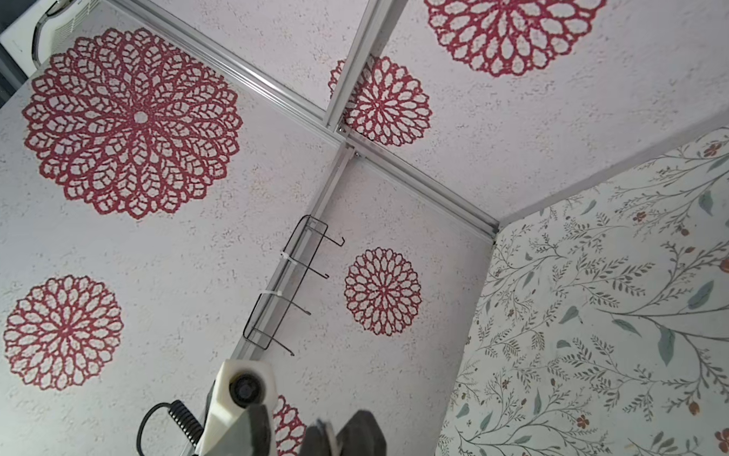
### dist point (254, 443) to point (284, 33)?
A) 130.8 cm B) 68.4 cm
B

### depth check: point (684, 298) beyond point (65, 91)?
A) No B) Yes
A

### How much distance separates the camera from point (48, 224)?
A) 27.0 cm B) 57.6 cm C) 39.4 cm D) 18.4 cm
B

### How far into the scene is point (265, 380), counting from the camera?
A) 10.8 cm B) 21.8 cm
B

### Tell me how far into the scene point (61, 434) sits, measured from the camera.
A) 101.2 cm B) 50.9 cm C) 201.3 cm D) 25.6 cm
B

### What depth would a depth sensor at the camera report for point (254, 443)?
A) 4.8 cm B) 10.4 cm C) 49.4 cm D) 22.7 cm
B

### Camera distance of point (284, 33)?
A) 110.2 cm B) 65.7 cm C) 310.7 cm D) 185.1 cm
B

